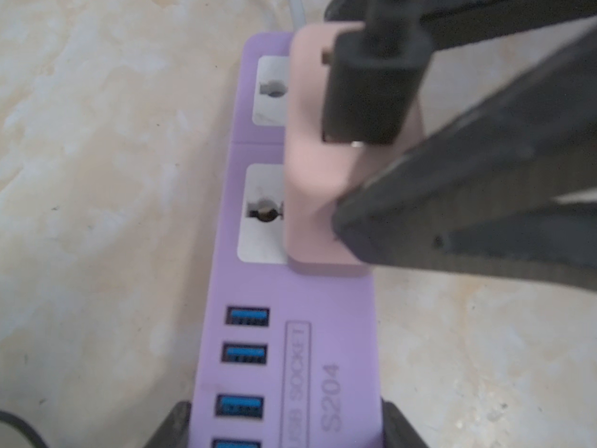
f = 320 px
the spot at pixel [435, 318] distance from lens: 4.7 in
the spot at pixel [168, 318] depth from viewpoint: 4.3 in
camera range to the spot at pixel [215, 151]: 5.3 in
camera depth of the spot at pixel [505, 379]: 4.5 in
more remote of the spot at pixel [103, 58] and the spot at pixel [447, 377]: The spot at pixel [103, 58]
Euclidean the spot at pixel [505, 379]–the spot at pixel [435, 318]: 1.1 in
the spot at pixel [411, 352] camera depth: 4.5 in
